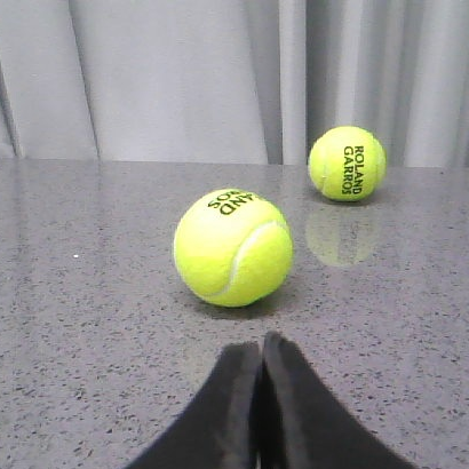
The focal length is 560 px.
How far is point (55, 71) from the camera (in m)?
0.631
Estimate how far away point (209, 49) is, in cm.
61.4
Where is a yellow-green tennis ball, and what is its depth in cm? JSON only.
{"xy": [231, 248], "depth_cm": 29.8}
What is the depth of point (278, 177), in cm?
60.8
